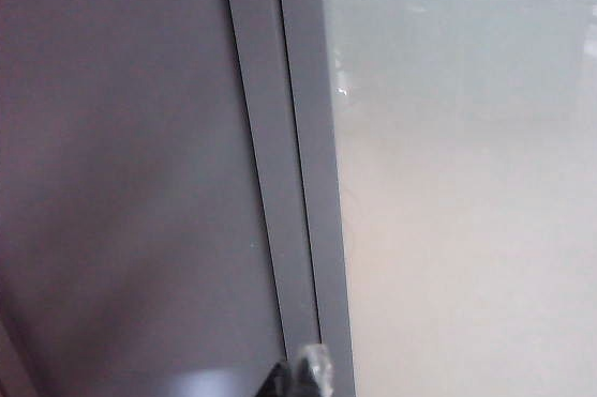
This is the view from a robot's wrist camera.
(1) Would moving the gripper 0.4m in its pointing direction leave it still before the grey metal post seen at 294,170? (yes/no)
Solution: no
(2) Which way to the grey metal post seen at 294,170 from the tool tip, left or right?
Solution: Left, I think.
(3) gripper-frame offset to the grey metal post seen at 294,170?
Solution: Move 0.028m to the left, 0.087m down and 0.223m forward.
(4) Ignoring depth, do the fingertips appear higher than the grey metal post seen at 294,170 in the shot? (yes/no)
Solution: No.
